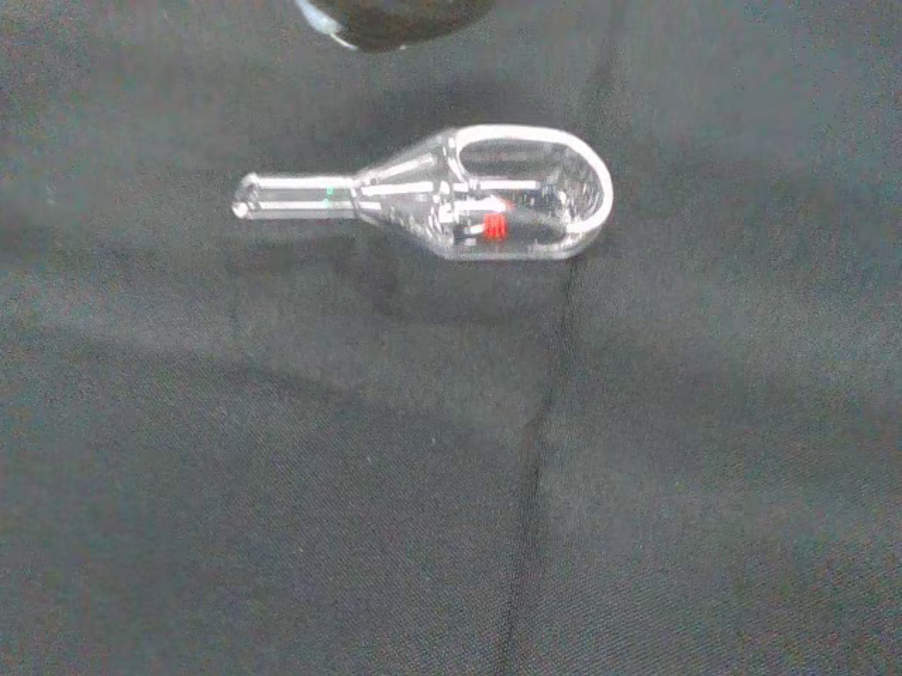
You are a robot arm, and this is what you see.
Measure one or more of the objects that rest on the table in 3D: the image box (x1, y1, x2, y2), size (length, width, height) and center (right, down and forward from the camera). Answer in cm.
clear glass flask: [233, 125, 613, 261]; [10.6, 3.1, 2.9]; [-0.7, -3.8, 24.3] cm

